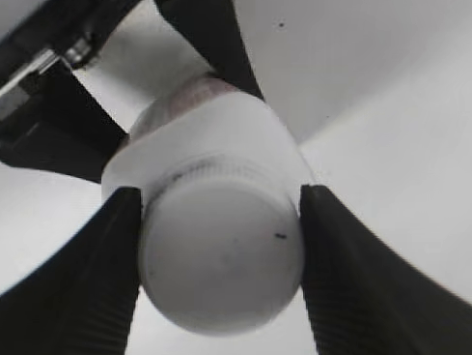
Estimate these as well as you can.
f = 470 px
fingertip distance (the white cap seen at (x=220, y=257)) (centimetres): 1.3
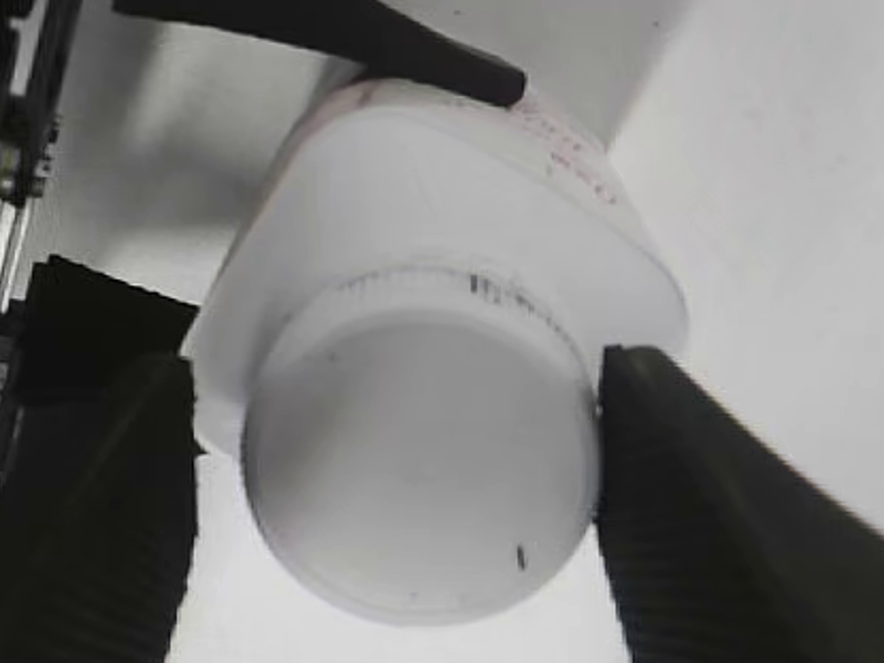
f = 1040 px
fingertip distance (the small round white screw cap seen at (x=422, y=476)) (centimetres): 1.0
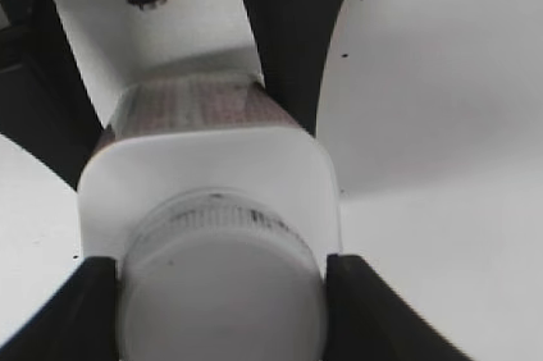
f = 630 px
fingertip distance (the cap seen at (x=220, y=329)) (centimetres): 1.1
